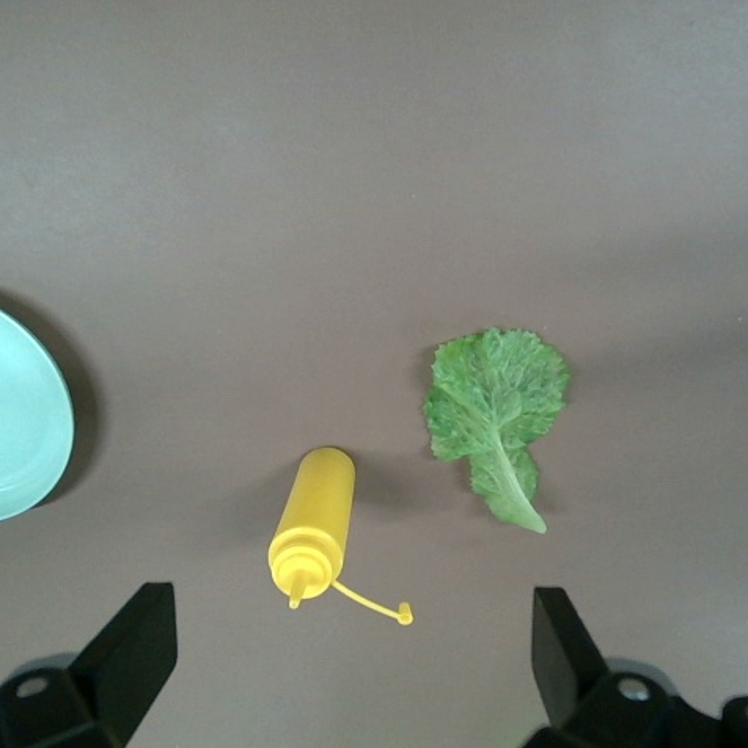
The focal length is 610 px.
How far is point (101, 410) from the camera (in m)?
0.497
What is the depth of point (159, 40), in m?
0.417
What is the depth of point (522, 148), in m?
0.440
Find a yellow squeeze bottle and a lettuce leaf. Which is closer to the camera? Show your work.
Yellow squeeze bottle: at (310, 541), depth ≈ 37.7 cm
Lettuce leaf: at (495, 396), depth ≈ 47.7 cm
Compare the depths: 37.7 < 47.7
Answer: yellow squeeze bottle
